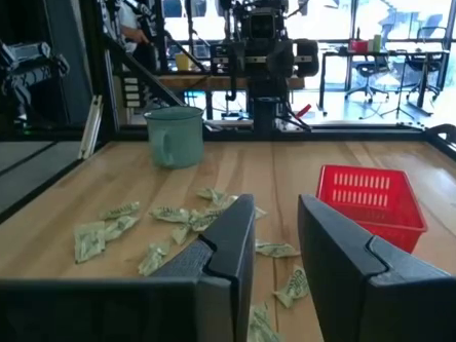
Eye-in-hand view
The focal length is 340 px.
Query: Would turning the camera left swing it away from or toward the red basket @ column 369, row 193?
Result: away from
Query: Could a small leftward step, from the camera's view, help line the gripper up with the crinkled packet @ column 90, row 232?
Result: yes
